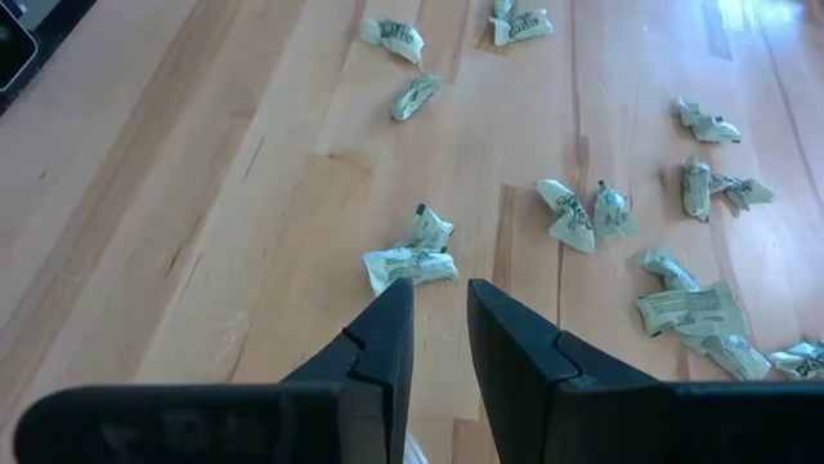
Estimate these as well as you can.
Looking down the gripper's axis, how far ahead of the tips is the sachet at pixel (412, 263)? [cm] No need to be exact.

12 centimeters.

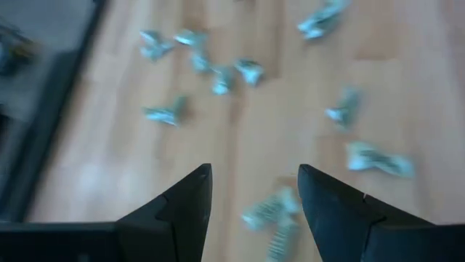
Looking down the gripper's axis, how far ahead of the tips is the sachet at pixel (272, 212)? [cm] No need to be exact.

11 centimeters.

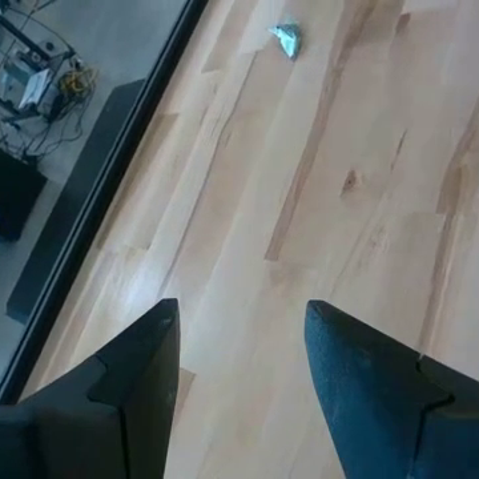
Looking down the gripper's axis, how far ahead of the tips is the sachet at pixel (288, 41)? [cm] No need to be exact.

34 centimeters.

